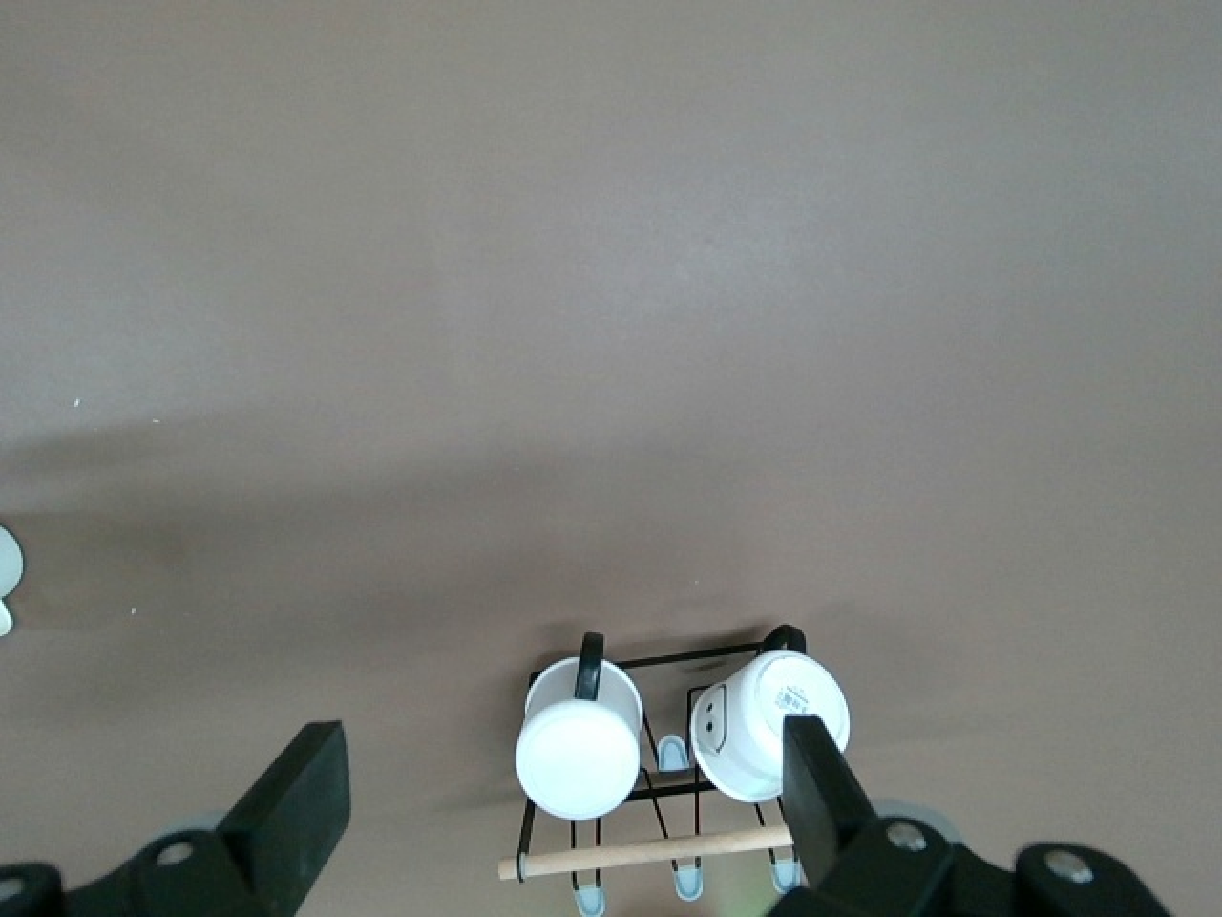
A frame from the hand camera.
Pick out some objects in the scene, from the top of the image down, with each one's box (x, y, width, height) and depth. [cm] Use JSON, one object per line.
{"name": "white plastic object", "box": [0, 527, 25, 109], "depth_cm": 62.6}
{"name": "black wire rack", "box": [516, 642, 282, 273], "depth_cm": 65.3}
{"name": "white plastic object", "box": [689, 650, 161, 152], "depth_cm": 51.9}
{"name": "white plastic object", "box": [516, 657, 127, 164], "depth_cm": 50.3}
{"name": "white plastic object", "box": [659, 734, 32, 38], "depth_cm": 52.8}
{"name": "white plastic object", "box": [674, 864, 29, 38], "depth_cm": 52.9}

